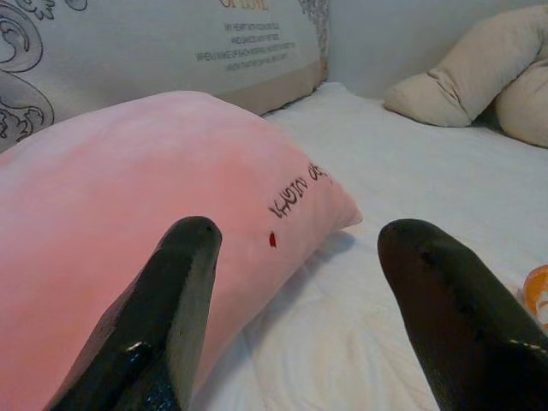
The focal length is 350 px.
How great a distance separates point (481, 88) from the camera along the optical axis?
0.84 m

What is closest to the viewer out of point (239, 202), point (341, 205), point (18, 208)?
point (18, 208)

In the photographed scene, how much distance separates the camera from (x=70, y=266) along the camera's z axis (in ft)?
0.56

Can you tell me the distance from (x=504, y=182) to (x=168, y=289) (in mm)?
685

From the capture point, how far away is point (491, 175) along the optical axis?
62.8 centimetres

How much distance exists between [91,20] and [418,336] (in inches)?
16.70

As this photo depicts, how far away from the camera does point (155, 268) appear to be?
0.237 ft

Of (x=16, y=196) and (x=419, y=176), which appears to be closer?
(x=16, y=196)

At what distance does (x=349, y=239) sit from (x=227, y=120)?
19.6 centimetres

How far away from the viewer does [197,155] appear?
251 millimetres

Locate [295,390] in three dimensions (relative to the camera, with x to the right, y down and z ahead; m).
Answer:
(0.016, 0.125, 0.234)

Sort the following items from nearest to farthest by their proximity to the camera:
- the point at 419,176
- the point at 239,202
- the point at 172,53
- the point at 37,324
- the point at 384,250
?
the point at 384,250, the point at 37,324, the point at 239,202, the point at 172,53, the point at 419,176

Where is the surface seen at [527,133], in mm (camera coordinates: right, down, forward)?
(613, -170, 828)

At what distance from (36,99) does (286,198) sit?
250 mm

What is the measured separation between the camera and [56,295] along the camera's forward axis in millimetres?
160

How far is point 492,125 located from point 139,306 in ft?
3.51

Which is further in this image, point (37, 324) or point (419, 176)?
point (419, 176)

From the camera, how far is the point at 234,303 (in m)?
0.22

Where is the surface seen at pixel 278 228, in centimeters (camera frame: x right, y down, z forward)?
(0.5, 1.8, 25.4)

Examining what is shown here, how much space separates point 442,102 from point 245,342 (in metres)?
0.82

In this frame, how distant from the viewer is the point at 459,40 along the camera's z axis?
0.91 m

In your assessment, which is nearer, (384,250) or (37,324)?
(384,250)

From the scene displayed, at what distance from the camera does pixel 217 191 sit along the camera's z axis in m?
0.23
